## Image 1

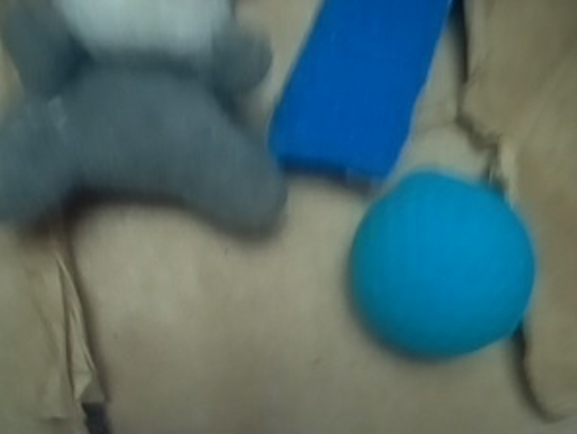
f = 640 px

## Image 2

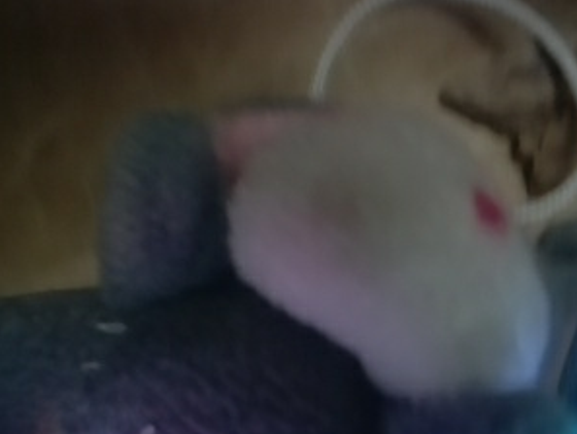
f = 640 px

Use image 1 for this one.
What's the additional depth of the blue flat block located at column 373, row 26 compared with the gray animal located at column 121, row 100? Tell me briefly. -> It's 21 millimetres farther away.
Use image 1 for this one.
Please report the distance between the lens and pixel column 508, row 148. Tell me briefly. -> Looks like 158 millimetres.
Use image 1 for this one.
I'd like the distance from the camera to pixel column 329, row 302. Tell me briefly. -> Close to 151 millimetres.
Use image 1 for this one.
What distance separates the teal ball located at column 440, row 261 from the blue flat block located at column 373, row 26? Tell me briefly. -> roughly 52 millimetres
